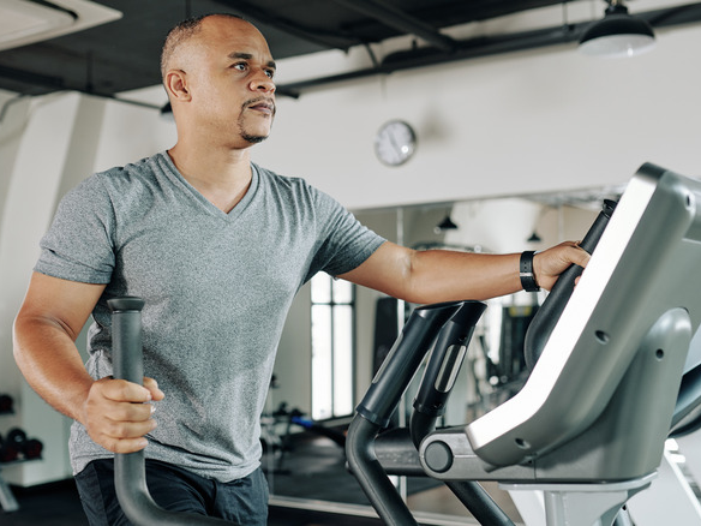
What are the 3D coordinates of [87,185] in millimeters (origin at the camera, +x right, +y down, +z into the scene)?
(-438, -129, 1395)

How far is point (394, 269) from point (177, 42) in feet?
2.00

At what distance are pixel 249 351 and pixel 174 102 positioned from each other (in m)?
0.49

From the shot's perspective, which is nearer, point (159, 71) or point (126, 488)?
point (126, 488)

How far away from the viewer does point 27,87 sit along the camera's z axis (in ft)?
22.0

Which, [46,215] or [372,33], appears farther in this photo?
[46,215]

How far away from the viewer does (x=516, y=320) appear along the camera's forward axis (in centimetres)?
500

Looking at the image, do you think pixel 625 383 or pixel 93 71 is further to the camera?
pixel 93 71

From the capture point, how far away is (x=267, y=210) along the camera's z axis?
5.19 ft

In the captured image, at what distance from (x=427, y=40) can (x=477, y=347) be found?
187 centimetres

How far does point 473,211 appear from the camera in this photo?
16.8 ft

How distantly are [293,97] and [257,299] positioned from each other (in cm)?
453

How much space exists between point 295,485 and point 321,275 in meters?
1.48

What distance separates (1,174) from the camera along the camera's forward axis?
6.75 m

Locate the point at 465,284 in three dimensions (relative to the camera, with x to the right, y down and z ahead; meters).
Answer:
(0.21, 0.04, 1.54)

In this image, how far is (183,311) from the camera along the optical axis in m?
1.42

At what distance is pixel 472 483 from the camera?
128cm

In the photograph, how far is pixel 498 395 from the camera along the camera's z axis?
508 centimetres

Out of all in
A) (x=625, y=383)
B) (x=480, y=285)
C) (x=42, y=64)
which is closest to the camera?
(x=625, y=383)

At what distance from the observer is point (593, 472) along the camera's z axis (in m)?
0.93

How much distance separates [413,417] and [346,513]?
4.62 m

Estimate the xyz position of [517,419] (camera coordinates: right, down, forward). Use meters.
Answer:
(0.19, 0.17, 0.92)

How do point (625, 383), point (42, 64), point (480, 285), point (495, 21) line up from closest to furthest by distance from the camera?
1. point (625, 383)
2. point (480, 285)
3. point (495, 21)
4. point (42, 64)
